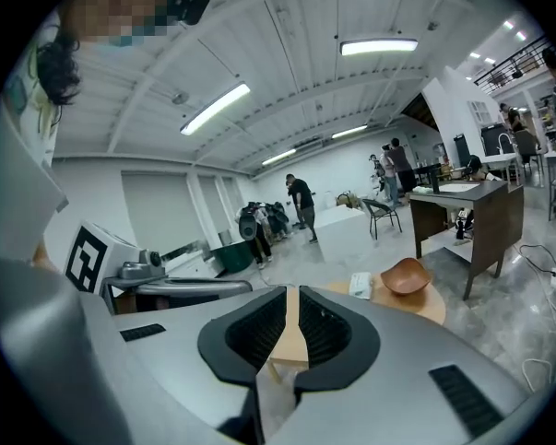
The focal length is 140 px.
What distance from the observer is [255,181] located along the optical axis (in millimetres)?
5266

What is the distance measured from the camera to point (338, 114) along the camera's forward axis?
9.812 ft

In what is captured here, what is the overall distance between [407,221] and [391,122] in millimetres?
3971

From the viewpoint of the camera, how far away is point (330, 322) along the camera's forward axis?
6.9 centimetres

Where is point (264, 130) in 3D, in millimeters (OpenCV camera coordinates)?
(-365, -2234, 3010)

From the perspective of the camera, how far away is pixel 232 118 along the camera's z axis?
2.244 m

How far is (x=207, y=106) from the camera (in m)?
1.401

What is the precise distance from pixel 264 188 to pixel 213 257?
314.1 centimetres

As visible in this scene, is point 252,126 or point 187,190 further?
point 187,190

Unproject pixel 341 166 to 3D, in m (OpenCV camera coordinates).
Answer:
(2.137, -1.917, 4.229)

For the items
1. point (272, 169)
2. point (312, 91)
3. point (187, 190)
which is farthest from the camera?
point (272, 169)

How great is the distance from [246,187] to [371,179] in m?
4.324

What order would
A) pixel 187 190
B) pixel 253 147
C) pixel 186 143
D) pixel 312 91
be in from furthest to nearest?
1. pixel 253 147
2. pixel 187 190
3. pixel 186 143
4. pixel 312 91

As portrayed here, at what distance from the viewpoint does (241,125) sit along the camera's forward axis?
8.070 ft

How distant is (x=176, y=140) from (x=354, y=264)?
368.2cm

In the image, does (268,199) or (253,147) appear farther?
(268,199)

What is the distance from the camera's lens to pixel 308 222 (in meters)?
3.022

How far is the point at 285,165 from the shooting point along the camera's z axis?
460.4cm

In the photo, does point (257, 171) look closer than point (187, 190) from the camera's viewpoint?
No

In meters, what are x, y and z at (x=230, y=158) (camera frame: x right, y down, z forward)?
(-1.445, -1.908, 3.835)

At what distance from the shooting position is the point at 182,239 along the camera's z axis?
8.476 feet

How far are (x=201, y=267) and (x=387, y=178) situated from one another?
452.6 cm

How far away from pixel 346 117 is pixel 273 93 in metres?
2.503
